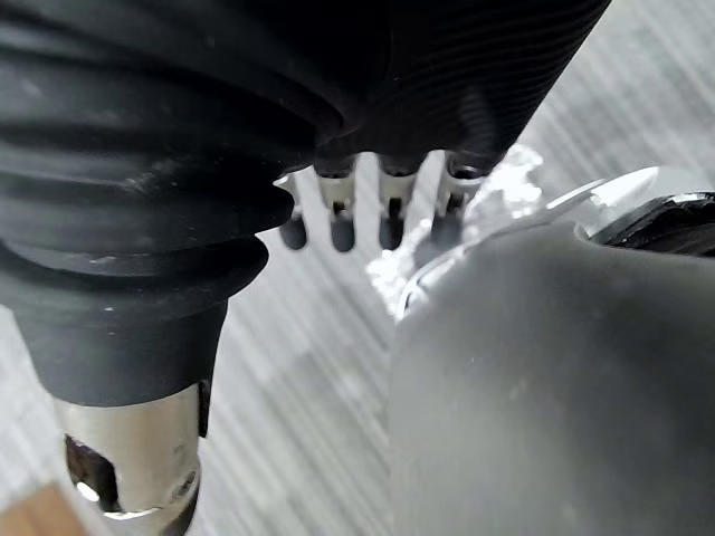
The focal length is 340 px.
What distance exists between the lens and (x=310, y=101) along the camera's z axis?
0.173ft

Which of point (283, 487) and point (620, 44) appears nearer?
point (620, 44)

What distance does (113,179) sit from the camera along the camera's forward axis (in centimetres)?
4.4

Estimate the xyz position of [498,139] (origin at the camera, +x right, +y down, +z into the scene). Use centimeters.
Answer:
(4.3, -4.1, 9.7)

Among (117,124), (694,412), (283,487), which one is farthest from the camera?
(283,487)

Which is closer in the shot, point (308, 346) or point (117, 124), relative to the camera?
point (117, 124)

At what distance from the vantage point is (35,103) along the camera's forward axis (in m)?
0.036

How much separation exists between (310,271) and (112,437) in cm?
55.9

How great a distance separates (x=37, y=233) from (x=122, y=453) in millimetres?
48

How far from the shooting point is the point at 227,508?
784 mm

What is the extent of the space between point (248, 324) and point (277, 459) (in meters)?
0.301

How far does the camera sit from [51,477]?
91.3 centimetres

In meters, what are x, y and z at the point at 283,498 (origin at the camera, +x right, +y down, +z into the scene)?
(-0.145, 0.471, 0.739)

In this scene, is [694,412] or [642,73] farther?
[642,73]

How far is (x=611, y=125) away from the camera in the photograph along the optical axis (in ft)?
1.685

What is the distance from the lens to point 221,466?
2.507ft

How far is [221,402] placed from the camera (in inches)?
28.71

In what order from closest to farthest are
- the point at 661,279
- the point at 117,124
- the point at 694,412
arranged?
the point at 117,124, the point at 694,412, the point at 661,279

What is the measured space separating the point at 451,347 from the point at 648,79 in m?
0.602

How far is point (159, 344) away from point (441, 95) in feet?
0.254

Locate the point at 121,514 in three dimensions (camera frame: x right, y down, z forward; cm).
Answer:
(-6.3, 6.4, 9.3)

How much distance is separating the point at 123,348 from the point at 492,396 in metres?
0.124

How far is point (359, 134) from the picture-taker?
9.1cm
